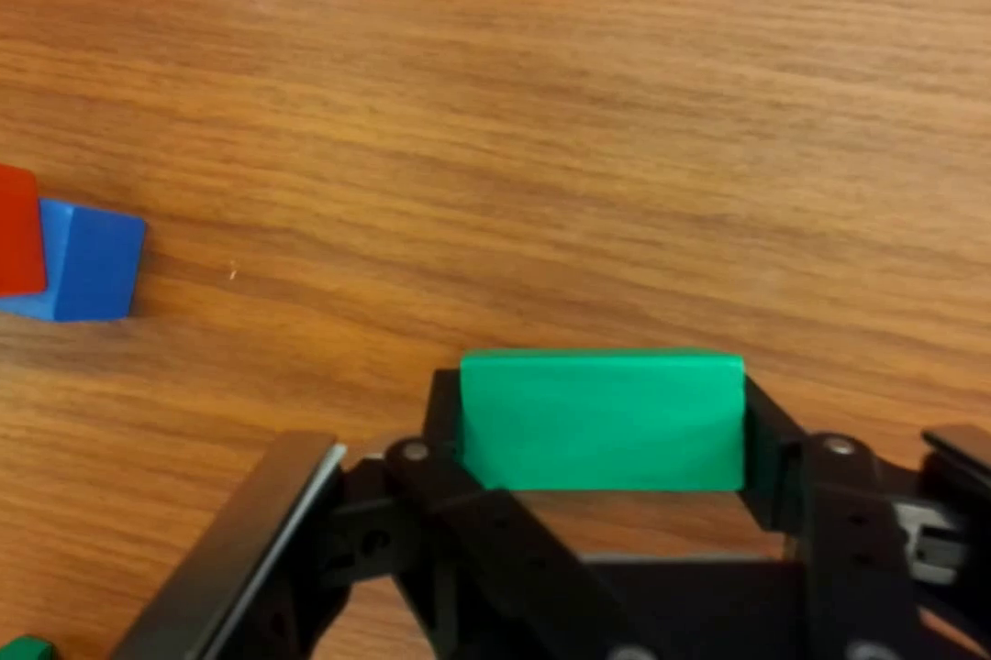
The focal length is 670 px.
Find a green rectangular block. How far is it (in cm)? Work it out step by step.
Pixel: (598, 412)
Opposite edges: (602, 490), (603, 349)
Apparent span = √((603 - 602)² + (490 - 349)²) = 141 px
Physical span ≈ 3.2 cm
Depth = focal length · physical span / apparent span = 670 · 3.2 / 141 = 15.2 cm
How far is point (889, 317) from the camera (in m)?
0.170
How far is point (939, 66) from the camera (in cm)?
16.7
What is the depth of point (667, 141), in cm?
17.5
